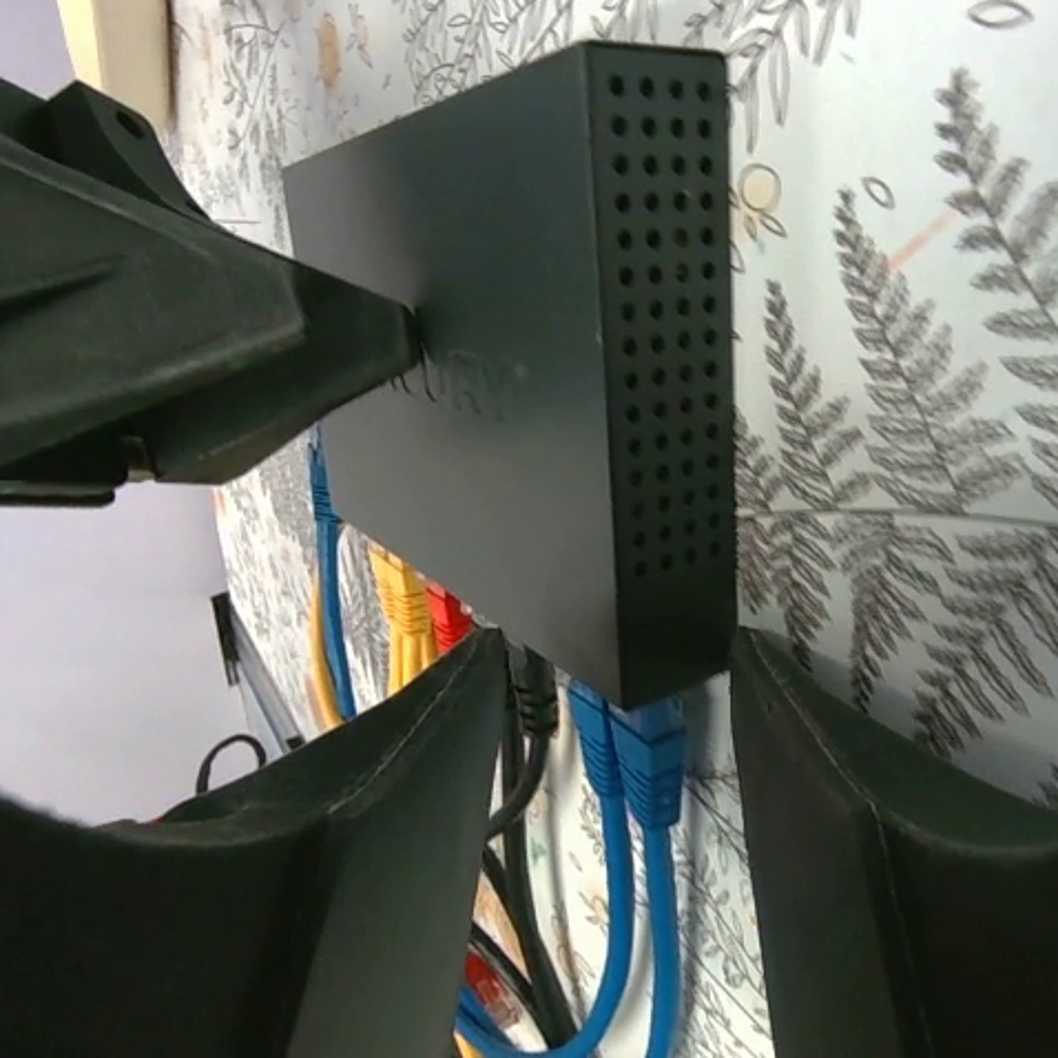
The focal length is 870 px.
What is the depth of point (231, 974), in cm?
5.5
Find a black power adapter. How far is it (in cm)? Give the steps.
Pixel: (543, 465)
Opposite edges: (505, 75), (516, 637)
Size in the image = sqrt((516 - 505)^2 + (637 - 75)^2) = 562 px
True size: about 9.9 cm
Distance = focal length * true size / size in the image = 870 * 9.9 / 562 = 15.3 cm
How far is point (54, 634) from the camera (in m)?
0.689
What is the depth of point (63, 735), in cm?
72.5
